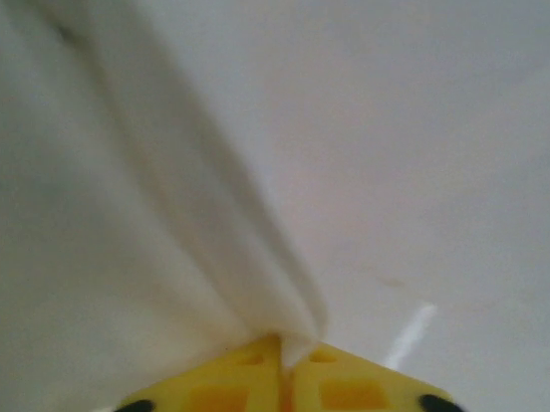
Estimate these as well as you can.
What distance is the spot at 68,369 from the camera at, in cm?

Somewhere near 16.8 cm.

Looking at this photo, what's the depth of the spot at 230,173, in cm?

Somewhere near 20.8 cm.

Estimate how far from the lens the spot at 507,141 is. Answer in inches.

Somewhere near 10.2 in.

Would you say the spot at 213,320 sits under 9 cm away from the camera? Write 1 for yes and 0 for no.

0

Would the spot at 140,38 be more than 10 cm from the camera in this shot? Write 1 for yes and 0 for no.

1

